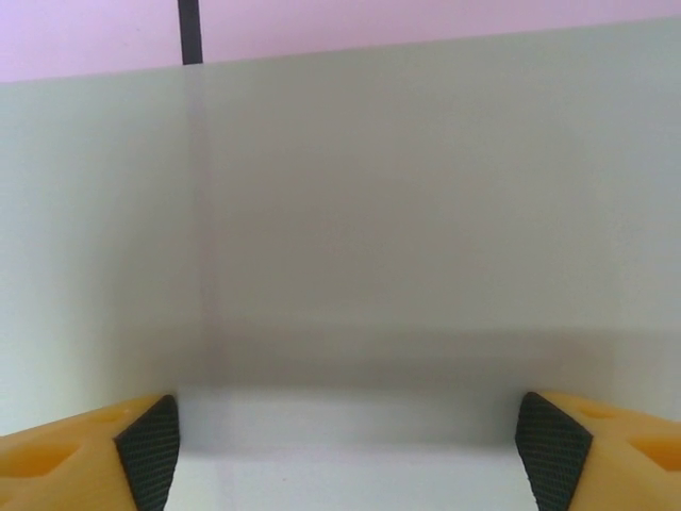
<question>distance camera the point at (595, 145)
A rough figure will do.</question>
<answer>around 8 cm</answer>
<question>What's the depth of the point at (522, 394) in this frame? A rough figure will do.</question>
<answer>around 9 cm</answer>
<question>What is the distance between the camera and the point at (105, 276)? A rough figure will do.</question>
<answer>around 9 cm</answer>
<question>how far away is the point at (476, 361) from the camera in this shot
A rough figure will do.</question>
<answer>around 9 cm</answer>
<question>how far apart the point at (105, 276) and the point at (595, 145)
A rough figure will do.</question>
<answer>around 10 cm</answer>
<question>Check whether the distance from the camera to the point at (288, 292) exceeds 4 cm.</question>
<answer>yes</answer>
